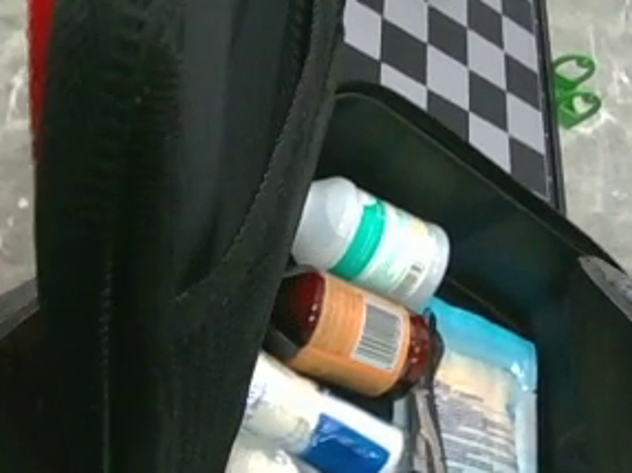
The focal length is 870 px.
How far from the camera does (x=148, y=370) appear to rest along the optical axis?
0.087 meters

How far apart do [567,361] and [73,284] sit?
42.4 centimetres

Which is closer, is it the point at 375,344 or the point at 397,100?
the point at 375,344

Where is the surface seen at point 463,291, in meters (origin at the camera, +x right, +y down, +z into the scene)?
(0.084, 0.031, 0.485)

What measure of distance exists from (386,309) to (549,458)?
0.431ft

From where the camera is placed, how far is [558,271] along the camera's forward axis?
468 mm

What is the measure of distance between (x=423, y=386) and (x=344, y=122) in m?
0.130

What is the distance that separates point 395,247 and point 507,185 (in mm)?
75

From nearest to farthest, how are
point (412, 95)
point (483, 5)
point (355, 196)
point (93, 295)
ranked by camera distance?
point (93, 295), point (355, 196), point (412, 95), point (483, 5)

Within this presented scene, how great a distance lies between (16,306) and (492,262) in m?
0.379

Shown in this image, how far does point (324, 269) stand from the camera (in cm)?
39.9

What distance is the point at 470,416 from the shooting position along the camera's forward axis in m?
0.434

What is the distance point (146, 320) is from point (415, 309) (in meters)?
0.346

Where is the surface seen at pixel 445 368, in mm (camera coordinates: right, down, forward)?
(67, 67, 445)

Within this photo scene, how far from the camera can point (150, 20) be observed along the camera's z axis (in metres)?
0.067

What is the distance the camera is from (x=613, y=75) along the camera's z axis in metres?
0.718

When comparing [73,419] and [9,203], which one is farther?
[9,203]

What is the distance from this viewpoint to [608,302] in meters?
0.123

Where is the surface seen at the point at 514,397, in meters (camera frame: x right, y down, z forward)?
(0.106, 0.085, 0.459)

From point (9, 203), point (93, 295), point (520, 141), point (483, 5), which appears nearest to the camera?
point (93, 295)

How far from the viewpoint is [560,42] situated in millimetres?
683

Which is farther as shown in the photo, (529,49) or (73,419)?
(529,49)

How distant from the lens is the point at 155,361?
86 millimetres
